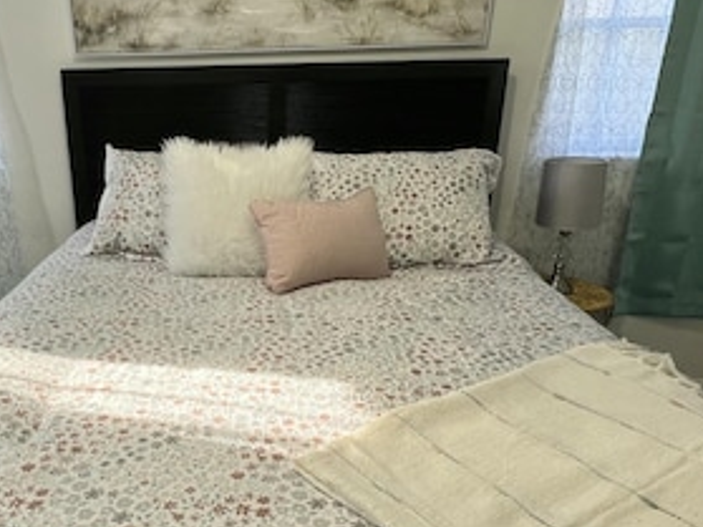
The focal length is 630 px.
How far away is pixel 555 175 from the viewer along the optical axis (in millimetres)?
2363

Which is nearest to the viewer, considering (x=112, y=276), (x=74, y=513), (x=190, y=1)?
(x=74, y=513)

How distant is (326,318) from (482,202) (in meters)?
0.81

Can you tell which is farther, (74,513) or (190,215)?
(190,215)

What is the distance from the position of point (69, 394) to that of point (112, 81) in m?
1.50

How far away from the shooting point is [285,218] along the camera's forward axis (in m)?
1.87

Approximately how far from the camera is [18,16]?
7.24ft

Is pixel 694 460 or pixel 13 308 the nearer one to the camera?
pixel 694 460

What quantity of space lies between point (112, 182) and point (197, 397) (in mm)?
1198

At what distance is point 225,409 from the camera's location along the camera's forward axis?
1156 mm

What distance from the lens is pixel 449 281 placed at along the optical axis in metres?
1.95

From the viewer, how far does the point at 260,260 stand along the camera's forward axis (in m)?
1.92

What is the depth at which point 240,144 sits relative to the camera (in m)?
2.32

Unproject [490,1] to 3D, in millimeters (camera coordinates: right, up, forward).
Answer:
(433, 898, 2458)

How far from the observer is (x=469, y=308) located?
69.0 inches

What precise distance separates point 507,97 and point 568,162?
0.40m

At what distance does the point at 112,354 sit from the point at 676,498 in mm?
1066

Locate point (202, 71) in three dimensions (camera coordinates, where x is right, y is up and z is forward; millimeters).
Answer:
(-570, 693, 2314)

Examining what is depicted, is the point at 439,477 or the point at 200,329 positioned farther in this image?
the point at 200,329

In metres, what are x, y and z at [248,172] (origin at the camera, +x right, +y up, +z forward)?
(-0.35, 0.28, 1.98)

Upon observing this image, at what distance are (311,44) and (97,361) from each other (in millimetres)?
1525

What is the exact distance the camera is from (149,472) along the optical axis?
95 centimetres

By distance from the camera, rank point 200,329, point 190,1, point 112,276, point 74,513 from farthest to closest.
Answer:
point 190,1 > point 112,276 > point 200,329 > point 74,513
